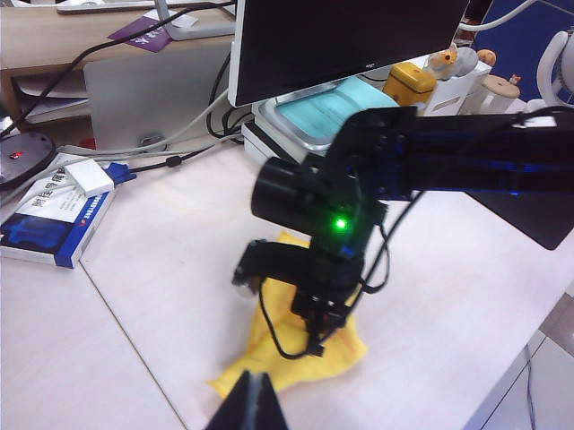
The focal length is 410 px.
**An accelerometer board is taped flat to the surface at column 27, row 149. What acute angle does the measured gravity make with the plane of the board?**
About 71°

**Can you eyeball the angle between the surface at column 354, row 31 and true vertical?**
About 1°

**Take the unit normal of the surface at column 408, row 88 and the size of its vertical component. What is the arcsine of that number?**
About 1°

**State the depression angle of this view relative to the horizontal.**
About 43°

